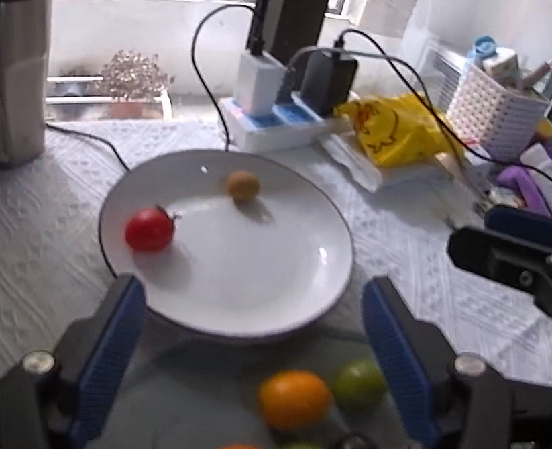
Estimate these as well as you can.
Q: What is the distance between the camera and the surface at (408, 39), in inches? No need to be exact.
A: The camera is 82 in from the surface at (408, 39).
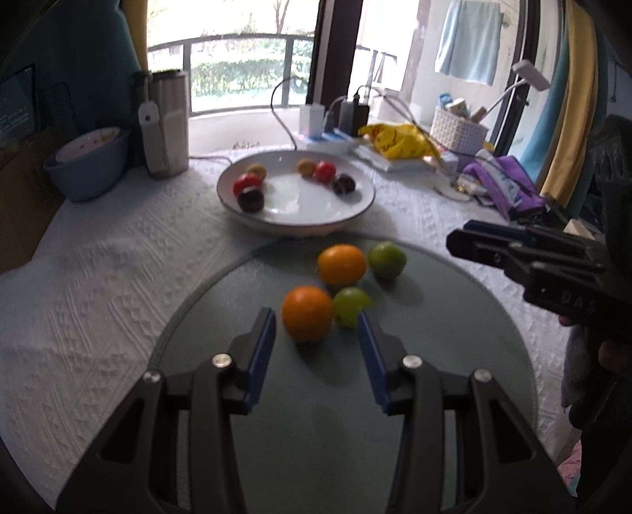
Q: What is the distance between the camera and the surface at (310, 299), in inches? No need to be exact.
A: The camera is 6 in from the surface at (310, 299).
